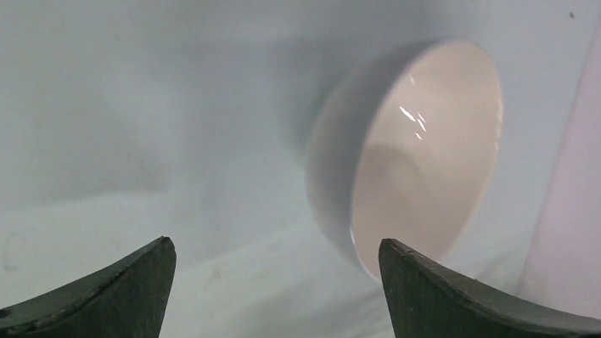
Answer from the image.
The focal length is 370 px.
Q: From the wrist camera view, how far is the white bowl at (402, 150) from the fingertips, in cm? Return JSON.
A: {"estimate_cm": 15.5}
